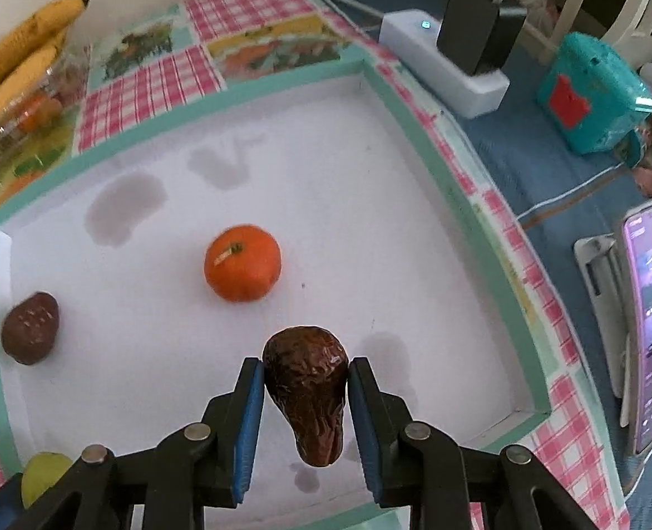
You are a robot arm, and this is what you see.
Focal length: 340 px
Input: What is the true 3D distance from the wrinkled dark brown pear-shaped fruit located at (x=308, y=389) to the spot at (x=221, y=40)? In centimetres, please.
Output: 30.6 cm
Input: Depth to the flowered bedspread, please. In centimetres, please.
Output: No flowered bedspread visible
